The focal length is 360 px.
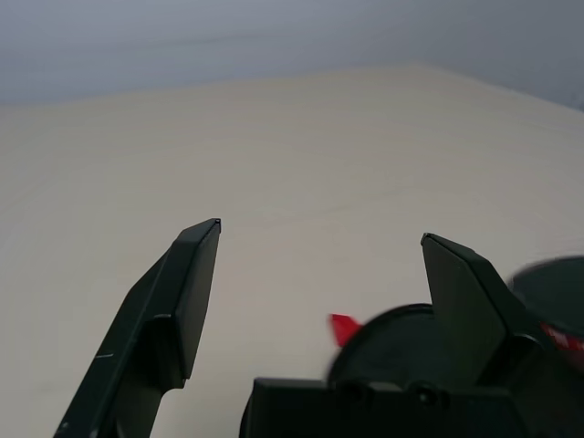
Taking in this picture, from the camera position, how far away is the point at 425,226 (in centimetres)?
32.1

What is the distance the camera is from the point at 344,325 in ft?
0.77

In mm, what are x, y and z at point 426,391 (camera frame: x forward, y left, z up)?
(60, -23, -29)

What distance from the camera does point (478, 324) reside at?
0.09 metres

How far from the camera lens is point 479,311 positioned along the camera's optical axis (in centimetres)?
8.9

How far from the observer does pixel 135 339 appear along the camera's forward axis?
70mm

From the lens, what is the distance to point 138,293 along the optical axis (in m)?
0.08

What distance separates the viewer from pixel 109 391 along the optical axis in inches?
2.39

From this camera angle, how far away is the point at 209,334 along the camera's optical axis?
233 millimetres

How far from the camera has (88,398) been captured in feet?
0.20
